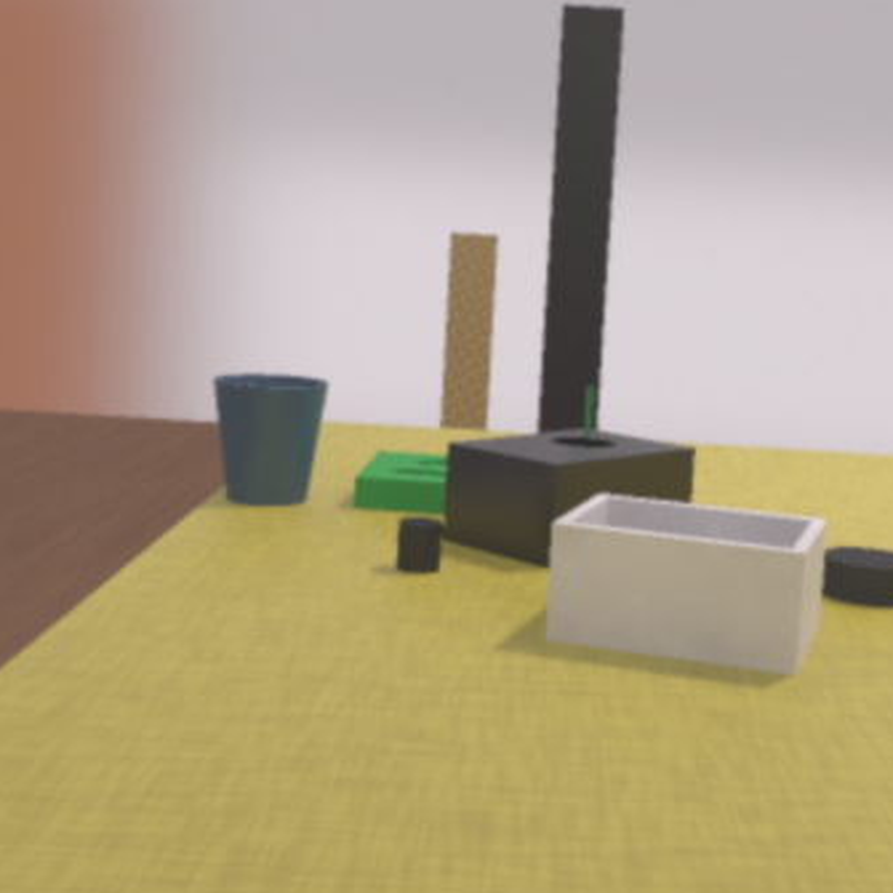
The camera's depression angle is 9°.
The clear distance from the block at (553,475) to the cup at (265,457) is 12.8 centimetres.
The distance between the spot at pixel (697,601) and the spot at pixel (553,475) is 19.0 centimetres.
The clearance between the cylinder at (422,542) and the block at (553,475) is 5.3 centimetres.
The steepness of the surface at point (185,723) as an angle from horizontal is 0°.
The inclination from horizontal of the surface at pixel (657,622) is 90°.
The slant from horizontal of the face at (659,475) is 90°.
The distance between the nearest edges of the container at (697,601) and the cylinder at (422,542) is 9.8 centimetres.
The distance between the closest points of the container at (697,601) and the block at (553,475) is 6.7 centimetres.
